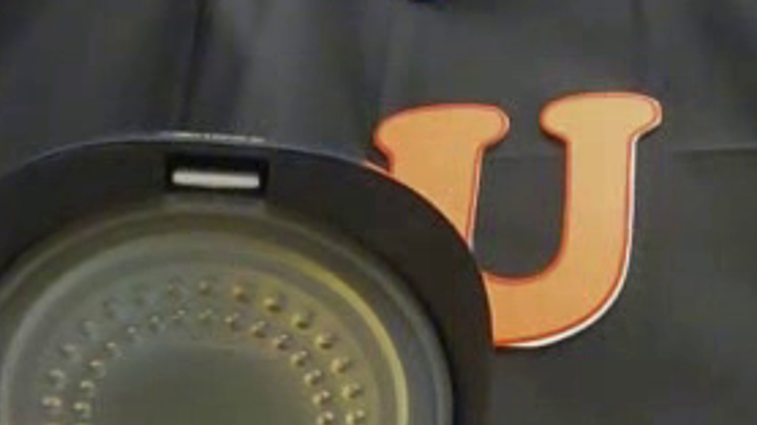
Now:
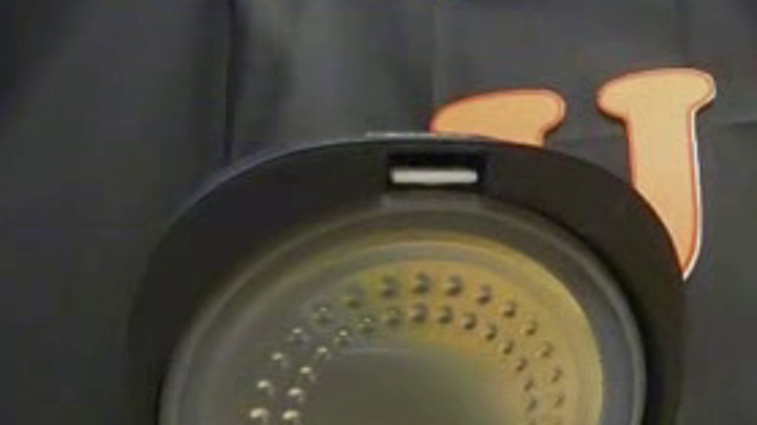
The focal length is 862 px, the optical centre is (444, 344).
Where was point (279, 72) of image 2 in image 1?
[237, 70]
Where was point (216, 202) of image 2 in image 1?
[1, 194]
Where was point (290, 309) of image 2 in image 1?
[78, 302]
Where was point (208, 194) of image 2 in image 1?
out of view
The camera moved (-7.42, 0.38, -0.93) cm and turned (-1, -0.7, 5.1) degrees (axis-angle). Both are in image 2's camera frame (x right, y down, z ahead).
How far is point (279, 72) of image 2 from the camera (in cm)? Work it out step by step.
Same point in image 1: (237, 70)
Lens distortion: too large to triangulate
Depth by eye ≈ 100.7 cm
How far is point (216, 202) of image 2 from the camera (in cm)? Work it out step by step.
Same point in image 1: (1, 194)
Lens distortion: too large to triangulate
Depth by eye ≈ 26.3 cm
